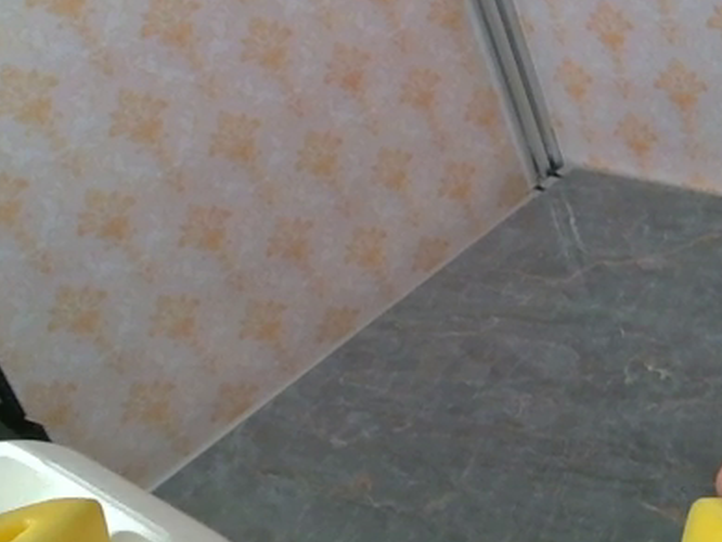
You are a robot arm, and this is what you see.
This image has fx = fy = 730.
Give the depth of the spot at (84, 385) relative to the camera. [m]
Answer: Its depth is about 0.714 m.
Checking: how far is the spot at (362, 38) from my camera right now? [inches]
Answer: Approximately 30.0 in.
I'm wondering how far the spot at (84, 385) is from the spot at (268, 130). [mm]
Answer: About 308 mm, straight-line.
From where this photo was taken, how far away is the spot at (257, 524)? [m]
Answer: Roughly 0.591 m.
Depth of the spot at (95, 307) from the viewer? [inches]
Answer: Around 27.6 in.
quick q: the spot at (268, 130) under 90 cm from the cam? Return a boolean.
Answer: True
